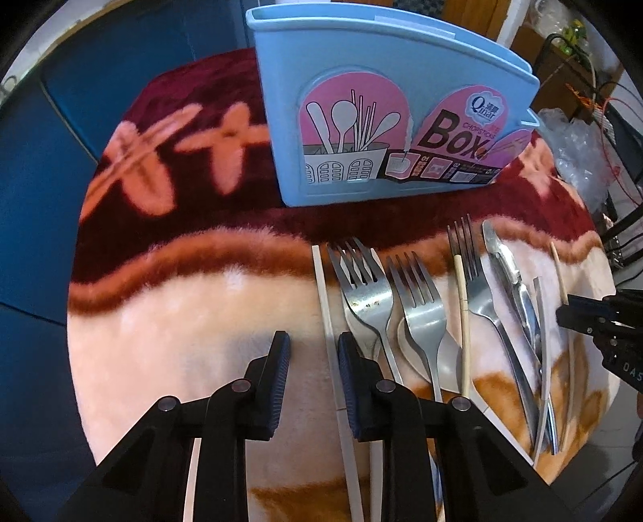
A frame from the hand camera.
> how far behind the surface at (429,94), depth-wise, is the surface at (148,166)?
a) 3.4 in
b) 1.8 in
a) 3.4 in
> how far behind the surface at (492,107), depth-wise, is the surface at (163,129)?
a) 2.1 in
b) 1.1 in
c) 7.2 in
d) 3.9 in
d) 3.9 in
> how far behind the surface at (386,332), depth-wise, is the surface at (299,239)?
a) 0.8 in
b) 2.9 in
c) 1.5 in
a) 0.8 in
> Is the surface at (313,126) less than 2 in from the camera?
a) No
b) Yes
a) No
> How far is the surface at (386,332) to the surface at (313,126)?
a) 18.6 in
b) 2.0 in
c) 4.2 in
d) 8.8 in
c) 4.2 in
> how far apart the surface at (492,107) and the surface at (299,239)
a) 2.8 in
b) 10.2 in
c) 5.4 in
c) 5.4 in
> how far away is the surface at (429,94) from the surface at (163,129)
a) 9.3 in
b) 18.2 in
a) 9.3 in
